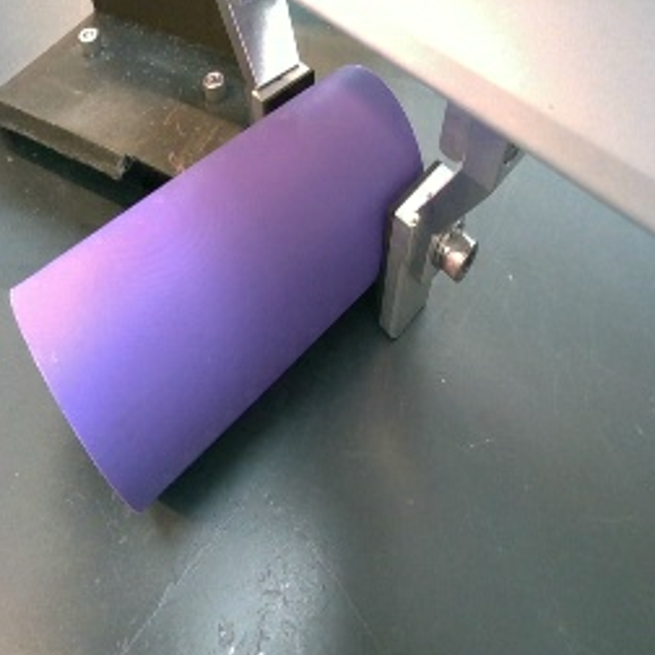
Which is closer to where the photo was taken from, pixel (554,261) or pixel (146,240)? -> Looking at pixel (554,261) and pixel (146,240), what sits nearer the lens is pixel (146,240).
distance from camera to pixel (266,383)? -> Pixel (266,383) lies at roughly 111 mm from the camera.
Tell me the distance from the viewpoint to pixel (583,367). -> Along the camera's viewing axis, pixel (583,367) is 131 mm out.
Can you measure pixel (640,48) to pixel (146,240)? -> As the crow flies, pixel (640,48) to pixel (146,240) is 91 mm.
